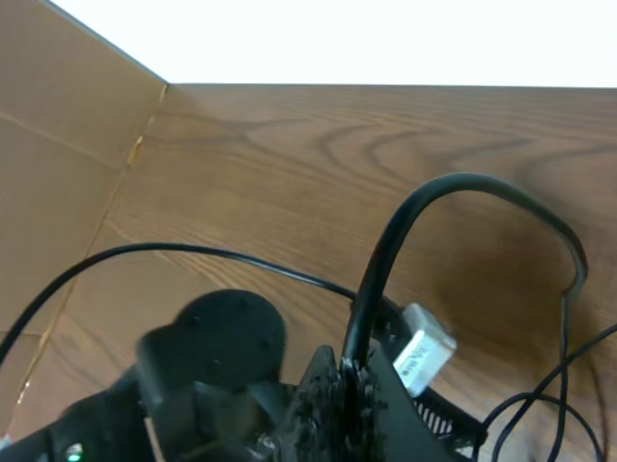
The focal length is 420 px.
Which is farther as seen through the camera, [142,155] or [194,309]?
[142,155]

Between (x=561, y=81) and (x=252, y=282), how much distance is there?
0.460 m

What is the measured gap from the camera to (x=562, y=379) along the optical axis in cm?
34.8

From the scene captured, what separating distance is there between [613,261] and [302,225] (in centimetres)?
36.9

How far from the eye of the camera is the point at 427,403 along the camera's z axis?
294 mm

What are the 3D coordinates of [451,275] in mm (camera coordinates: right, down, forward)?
(154, 48, 437)

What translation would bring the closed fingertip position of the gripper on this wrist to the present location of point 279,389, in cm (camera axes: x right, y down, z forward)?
(-2.2, 4.8, 12.4)

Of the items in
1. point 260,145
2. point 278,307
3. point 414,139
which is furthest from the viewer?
point 260,145

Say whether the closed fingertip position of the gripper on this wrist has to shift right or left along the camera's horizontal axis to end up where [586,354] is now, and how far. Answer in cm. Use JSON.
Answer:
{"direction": "right", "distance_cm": 23.4}

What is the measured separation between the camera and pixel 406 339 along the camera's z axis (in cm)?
23.7

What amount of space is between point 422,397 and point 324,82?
1.651 feet

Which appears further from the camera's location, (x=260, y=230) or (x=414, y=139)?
(x=260, y=230)

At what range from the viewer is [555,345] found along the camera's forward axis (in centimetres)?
35.9

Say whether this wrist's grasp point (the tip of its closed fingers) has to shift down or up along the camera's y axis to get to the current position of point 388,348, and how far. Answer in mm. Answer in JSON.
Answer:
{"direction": "down", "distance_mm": 35}

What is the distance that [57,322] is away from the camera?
2.989 ft

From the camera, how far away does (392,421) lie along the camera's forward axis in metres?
0.064

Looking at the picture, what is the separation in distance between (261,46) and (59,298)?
676 mm

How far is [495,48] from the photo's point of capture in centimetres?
41.4

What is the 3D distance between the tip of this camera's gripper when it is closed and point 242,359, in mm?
117

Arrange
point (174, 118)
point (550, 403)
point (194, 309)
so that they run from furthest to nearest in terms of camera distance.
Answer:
point (174, 118) > point (550, 403) > point (194, 309)

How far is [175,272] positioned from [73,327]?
304 mm

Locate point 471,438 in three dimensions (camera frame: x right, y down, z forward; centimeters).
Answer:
(12.0, 15.4, 29.9)

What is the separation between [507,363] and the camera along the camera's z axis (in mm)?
378

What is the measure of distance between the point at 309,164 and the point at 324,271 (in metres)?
0.168

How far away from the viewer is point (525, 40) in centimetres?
38.7

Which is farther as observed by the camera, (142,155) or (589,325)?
(142,155)

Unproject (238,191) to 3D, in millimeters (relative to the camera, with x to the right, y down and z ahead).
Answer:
(-113, -64, 693)
